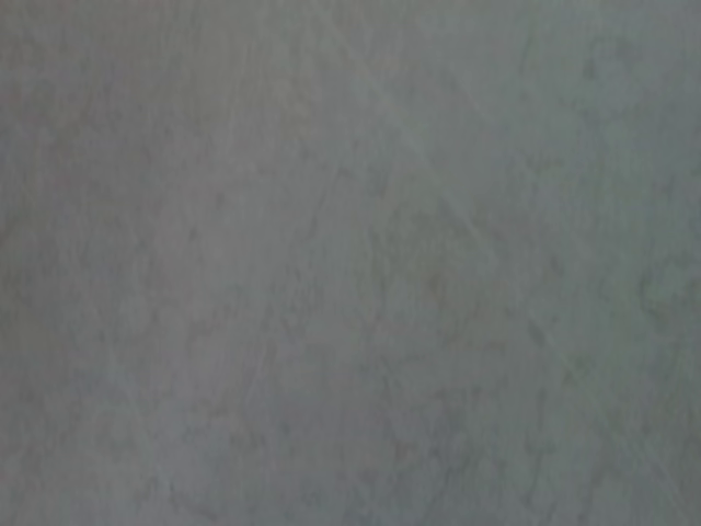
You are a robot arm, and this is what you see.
the point at (472, 105) camera distance (mm): 561
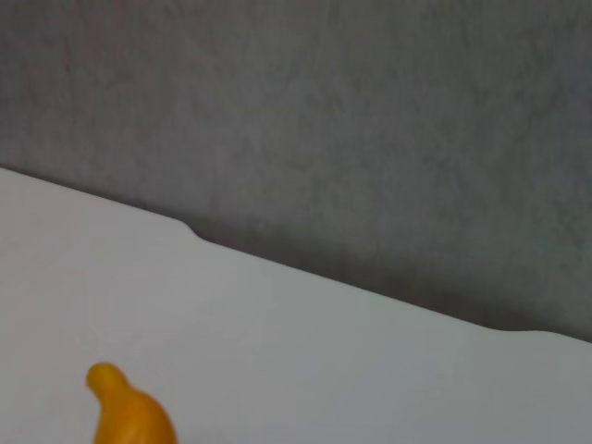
the point at (145, 68) camera distance (mm): 579
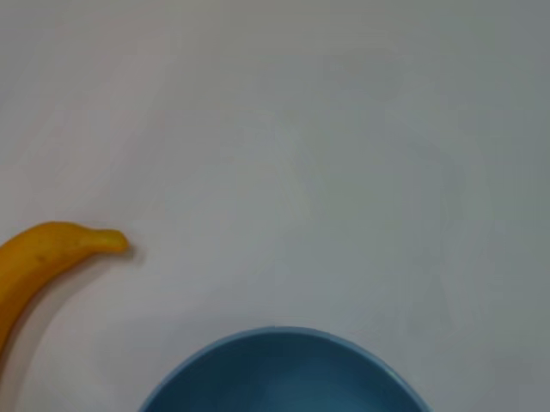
the point at (303, 145) camera distance (mm): 363
